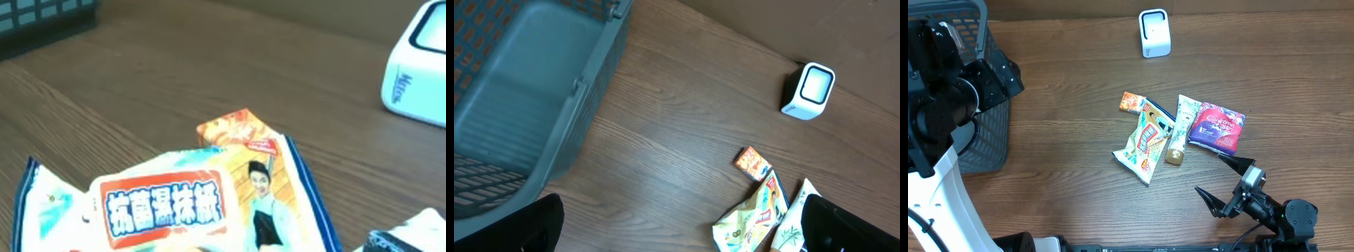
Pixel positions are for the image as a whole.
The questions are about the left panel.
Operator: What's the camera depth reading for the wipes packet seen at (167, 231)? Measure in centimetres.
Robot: 31.5 cm
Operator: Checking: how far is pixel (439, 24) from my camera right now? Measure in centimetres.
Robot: 52.8 cm
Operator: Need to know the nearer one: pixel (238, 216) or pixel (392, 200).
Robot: pixel (238, 216)
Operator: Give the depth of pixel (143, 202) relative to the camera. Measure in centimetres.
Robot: 31.3 cm
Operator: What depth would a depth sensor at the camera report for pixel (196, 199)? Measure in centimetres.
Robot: 32.4 cm
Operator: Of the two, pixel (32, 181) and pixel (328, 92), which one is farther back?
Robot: pixel (328, 92)
